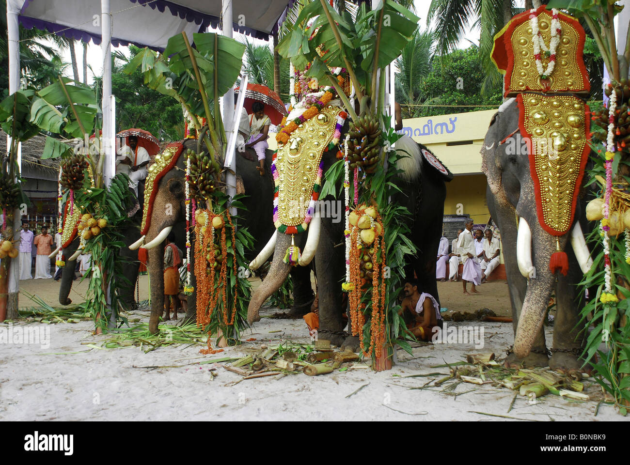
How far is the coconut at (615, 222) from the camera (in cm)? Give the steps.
Edges: (617, 211), (615, 236)
Actual size ~ 16.8 cm
Size in the image = sqrt((617 - 615)**2 + (236 - 211)**2) = 25 px
Focal length ~ 510 px
Distance from the camera = focal length * actual size / size in the image = 510 * 16.8 / 25 = 342.7 cm
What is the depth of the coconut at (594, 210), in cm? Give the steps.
Edges: (596, 198), (596, 220)
Actual size ~ 15.4 cm
Size in the image = 220 - 198 = 22 px
Distance from the camera = focal length * actual size / size in the image = 510 * 15.4 / 22 = 357.0 cm
